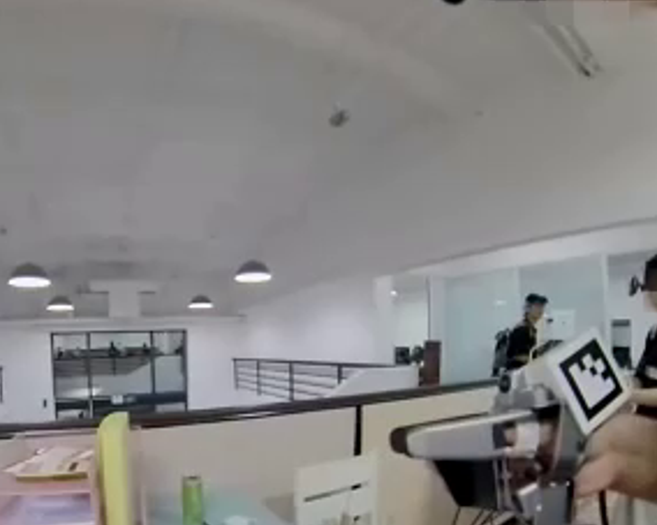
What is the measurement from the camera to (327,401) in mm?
1367

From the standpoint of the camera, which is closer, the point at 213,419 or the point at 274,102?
the point at 213,419

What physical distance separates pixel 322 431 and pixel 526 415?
1.18m

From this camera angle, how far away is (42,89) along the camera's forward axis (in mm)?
2463

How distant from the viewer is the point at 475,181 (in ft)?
12.92

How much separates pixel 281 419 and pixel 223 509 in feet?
1.39

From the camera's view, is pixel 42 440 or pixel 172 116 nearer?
pixel 42 440

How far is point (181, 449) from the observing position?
3.103 feet

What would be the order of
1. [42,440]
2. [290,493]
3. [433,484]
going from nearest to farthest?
1. [42,440]
2. [290,493]
3. [433,484]

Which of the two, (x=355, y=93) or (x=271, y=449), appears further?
(x=355, y=93)

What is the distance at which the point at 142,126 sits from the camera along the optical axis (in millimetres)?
3370

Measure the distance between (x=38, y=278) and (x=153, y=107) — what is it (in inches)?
95.77

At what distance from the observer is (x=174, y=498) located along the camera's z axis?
0.85 m

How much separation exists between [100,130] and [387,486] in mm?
4026

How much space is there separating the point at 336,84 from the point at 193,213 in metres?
2.98

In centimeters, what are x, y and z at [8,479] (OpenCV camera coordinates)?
(-58.6, 37.6, 37.8)

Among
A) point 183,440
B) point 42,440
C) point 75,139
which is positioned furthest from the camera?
point 75,139

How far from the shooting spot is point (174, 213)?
5172 millimetres

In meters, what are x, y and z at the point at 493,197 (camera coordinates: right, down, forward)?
(1.708, -0.712, 3.785)

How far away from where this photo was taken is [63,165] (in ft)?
11.34

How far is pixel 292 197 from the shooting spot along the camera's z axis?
5425 millimetres

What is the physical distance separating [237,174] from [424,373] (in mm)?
3369

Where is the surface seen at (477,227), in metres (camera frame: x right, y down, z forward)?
(1.587, -0.408, 3.911)
